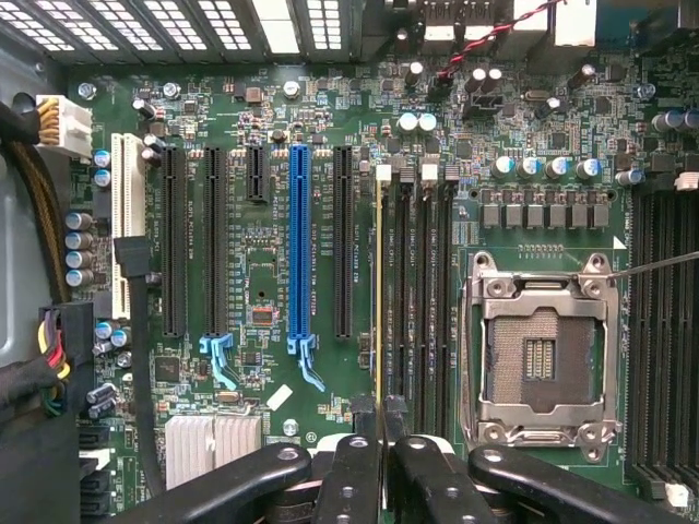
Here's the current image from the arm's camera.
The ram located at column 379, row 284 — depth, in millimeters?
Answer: 204 millimeters
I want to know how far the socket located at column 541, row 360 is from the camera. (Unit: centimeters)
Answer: 20.9 centimeters
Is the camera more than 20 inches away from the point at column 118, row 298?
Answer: no
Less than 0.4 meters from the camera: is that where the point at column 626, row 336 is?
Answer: yes
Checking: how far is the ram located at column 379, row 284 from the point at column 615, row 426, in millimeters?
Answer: 133 millimeters
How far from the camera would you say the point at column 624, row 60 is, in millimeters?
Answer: 206 millimeters
